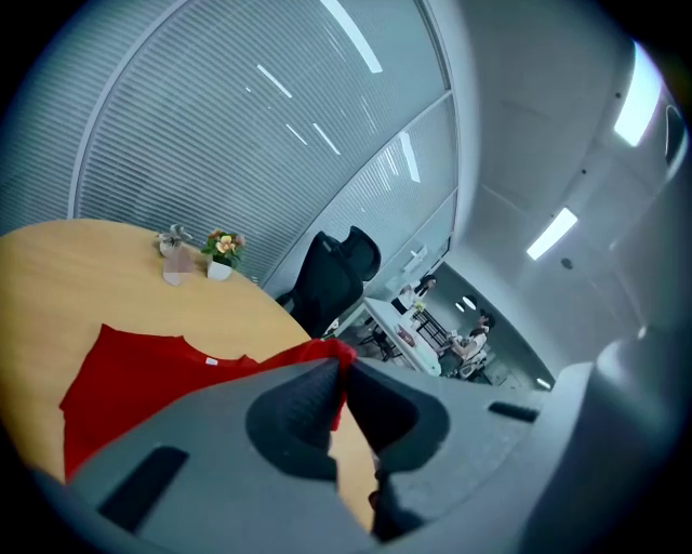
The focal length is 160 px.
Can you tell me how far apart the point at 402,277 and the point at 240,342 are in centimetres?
238.3

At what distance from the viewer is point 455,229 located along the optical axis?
7.728 feet

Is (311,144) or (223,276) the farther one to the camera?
(311,144)

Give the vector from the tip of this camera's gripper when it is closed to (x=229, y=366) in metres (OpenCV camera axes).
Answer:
(-0.236, 0.128, 0.155)

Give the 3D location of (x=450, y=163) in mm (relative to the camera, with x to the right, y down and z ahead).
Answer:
(996, -1050, 1172)

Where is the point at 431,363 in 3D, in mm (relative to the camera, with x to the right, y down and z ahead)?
(823, 801, 1299)

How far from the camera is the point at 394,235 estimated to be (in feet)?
4.765

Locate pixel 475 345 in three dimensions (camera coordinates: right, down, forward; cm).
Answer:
(162.5, 85.0, 159.3)

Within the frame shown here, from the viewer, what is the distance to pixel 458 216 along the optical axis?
2069 mm

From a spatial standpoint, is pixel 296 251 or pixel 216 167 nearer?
pixel 216 167

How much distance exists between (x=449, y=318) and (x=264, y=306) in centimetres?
401.2

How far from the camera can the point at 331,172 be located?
0.740 m

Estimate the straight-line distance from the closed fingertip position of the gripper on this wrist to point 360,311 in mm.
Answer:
1476

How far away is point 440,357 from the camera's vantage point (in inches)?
71.35

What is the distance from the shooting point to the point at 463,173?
1367mm

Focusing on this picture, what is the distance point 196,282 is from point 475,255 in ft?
13.354

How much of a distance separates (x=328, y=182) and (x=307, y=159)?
166mm

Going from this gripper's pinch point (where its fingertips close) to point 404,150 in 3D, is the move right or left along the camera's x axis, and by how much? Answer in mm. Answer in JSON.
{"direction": "right", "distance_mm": 383}

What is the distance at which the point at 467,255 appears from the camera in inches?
116.18

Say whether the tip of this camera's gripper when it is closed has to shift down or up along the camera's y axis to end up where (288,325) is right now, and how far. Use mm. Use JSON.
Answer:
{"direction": "down", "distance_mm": 111}

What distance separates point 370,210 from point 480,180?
2152 millimetres

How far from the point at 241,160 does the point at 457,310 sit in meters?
4.279

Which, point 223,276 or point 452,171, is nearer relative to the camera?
point 223,276

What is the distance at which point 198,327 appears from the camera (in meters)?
0.281

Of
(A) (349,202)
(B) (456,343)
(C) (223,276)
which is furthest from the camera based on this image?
(B) (456,343)

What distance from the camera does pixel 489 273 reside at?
2.652m

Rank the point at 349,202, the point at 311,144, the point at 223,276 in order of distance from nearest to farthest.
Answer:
the point at 223,276
the point at 311,144
the point at 349,202
